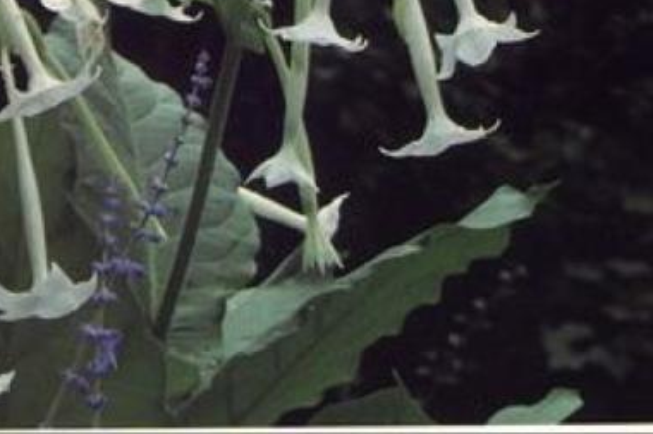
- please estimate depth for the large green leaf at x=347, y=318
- 1.104 m.
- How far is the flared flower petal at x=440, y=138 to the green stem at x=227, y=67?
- 0.066 m.
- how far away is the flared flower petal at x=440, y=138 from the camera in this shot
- 1.080 m.
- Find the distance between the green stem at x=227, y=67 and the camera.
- 1.099 m.
